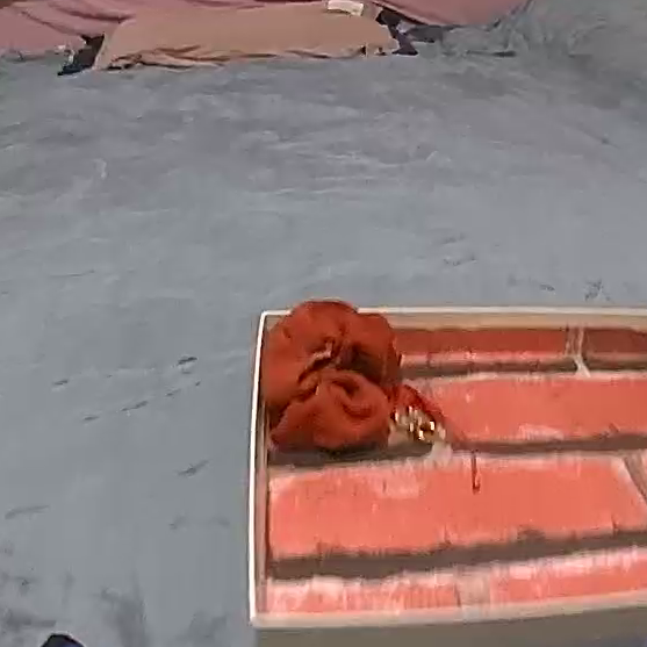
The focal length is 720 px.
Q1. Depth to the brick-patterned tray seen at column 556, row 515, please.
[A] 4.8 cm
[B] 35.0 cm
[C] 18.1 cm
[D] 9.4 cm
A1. [B] 35.0 cm

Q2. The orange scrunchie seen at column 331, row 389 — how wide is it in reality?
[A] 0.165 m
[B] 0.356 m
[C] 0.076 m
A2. [C] 0.076 m

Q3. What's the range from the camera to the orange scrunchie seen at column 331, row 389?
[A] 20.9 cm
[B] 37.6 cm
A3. [B] 37.6 cm

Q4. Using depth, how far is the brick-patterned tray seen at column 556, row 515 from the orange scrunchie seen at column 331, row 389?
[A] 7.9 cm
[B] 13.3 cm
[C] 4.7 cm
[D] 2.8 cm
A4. [B] 13.3 cm

